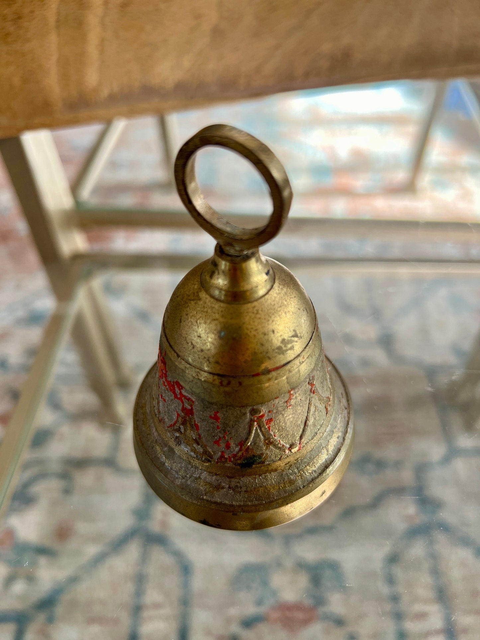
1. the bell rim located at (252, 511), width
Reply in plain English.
52 mm or so.
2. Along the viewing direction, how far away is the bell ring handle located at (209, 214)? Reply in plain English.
About 207 mm from the camera.
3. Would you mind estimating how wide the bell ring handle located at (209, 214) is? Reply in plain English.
About 28 mm across.
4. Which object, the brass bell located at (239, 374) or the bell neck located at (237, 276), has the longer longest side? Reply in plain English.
It's the brass bell.
